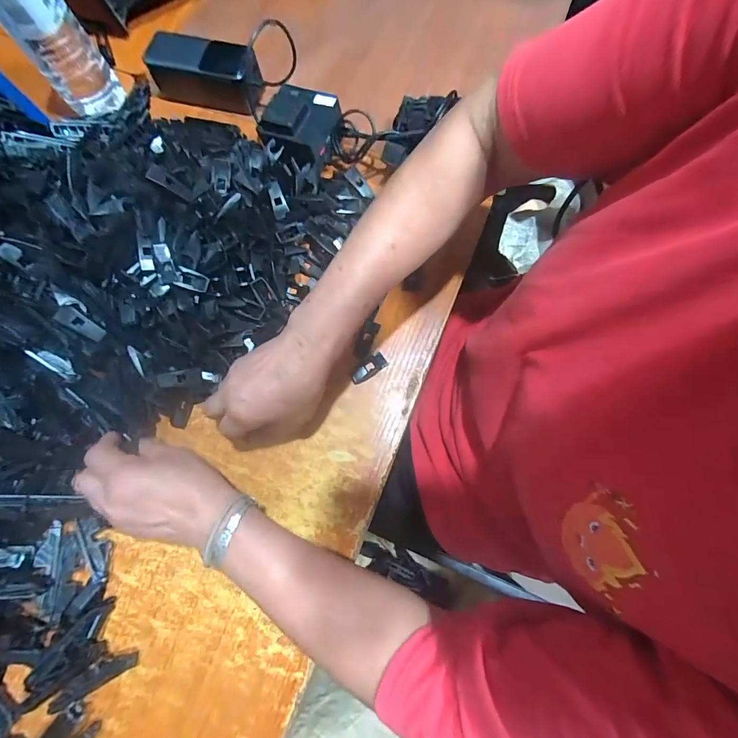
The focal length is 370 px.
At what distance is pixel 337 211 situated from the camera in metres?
0.427

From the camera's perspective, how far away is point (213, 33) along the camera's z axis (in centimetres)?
57.2

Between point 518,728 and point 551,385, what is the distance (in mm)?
195

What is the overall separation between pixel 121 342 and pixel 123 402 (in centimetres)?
6.4

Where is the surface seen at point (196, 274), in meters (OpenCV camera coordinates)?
(-0.172, -0.094, 0.372)

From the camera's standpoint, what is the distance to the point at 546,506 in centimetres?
26.7

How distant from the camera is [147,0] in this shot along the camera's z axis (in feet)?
1.738

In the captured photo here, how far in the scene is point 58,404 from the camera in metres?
0.364

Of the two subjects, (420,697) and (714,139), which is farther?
(420,697)

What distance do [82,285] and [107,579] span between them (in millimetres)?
283

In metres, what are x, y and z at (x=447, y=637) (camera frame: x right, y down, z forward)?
(0.053, 0.183, 0.254)

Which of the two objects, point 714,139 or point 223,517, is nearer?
point 714,139

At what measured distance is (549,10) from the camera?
533mm

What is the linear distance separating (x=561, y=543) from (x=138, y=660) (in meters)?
0.387

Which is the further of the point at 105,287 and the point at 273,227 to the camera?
the point at 273,227

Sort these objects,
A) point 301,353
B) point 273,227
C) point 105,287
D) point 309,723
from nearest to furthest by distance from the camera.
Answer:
1. point 301,353
2. point 105,287
3. point 273,227
4. point 309,723

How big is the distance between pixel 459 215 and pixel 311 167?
21.3 centimetres

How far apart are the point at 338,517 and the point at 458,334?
261 millimetres

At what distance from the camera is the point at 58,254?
13.09 inches

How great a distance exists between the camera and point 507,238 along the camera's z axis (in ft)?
1.870

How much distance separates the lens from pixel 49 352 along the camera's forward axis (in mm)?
341

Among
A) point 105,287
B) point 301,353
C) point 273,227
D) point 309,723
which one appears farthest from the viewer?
point 309,723

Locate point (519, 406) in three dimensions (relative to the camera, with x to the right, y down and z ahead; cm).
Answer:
(12.2, 3.0, 30.3)
